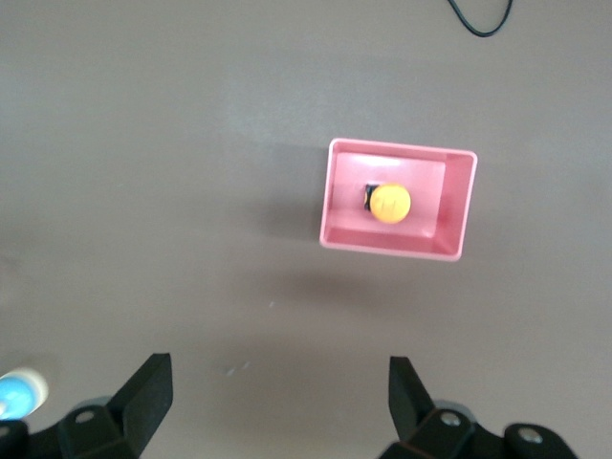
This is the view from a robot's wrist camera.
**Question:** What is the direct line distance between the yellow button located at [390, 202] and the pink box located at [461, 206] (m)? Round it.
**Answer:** 0.08 metres

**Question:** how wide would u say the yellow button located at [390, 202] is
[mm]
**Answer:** 40 millimetres

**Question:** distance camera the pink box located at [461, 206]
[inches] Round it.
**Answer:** 15 inches

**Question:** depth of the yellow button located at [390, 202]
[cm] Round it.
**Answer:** 36 centimetres

